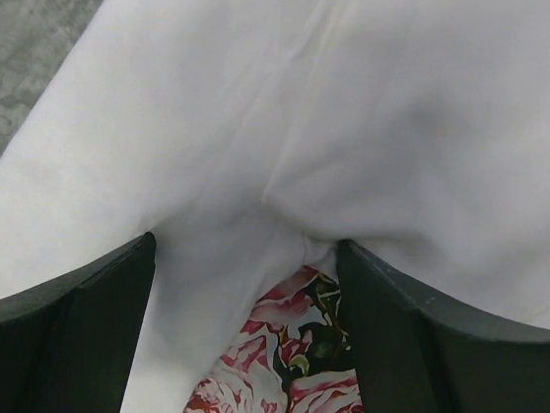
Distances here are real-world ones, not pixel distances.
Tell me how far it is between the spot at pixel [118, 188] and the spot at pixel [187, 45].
0.060 m
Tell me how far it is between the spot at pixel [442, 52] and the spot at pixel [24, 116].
0.162 m
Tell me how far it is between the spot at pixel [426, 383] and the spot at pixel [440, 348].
0.010 m
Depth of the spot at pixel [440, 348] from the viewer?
0.066 m
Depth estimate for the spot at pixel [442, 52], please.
0.144 m
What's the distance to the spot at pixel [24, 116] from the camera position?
0.145 m
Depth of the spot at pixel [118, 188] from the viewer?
0.146 m
